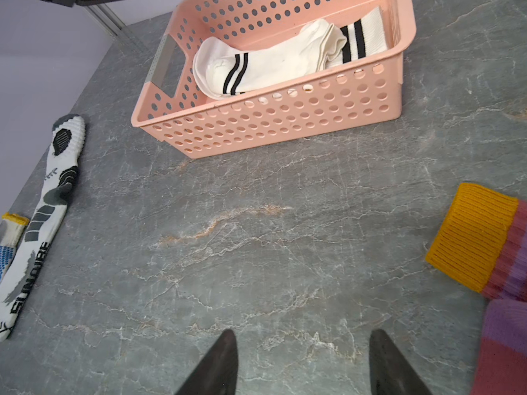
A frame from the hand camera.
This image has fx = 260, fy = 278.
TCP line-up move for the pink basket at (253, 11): Left by 0.068 metres; up by 0.138 metres
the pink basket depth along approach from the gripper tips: 0.361 metres
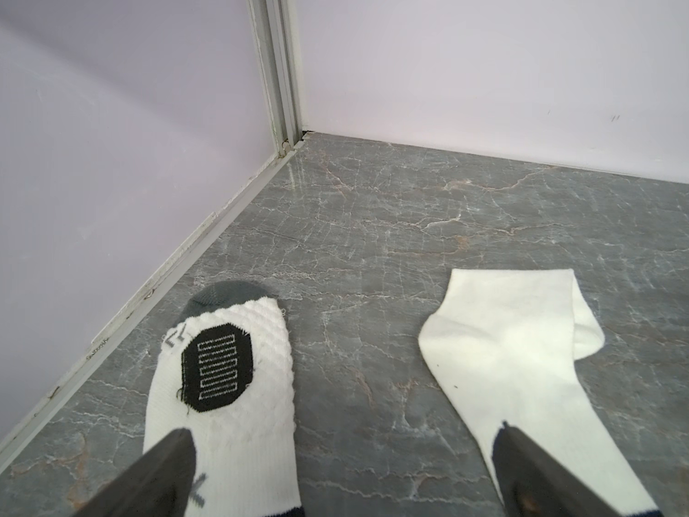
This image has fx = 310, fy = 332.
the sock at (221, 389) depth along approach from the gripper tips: 0.076 metres
